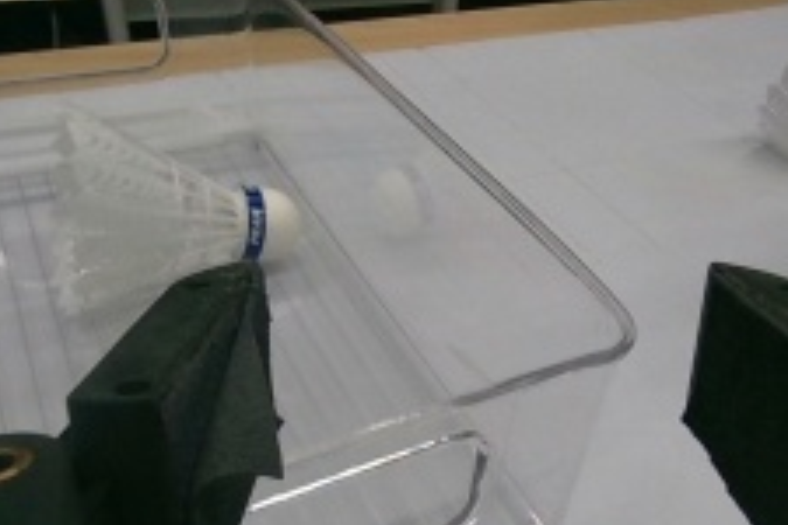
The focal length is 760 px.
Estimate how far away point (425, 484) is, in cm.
15.2
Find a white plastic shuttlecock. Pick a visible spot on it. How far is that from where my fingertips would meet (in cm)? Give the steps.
Where the fingertips would meet: pixel (479, 335), depth ~ 10.8 cm
White plastic shuttlecock: pixel (159, 222), depth ~ 24.5 cm
Forward = object depth - fingertip depth = 24.5 - 10.8 = 13.7 cm
Right of the fingertips ~ -9.7 cm
Down from the fingertips ~ -4.3 cm
Total distance = sqrt(forward**2 + right**2 + down**2) = sqrt(13.7**2 + (-9.7)**2 + (-4.3)**2) = 17.3 cm
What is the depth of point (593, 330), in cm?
16.4
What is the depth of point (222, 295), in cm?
9.8
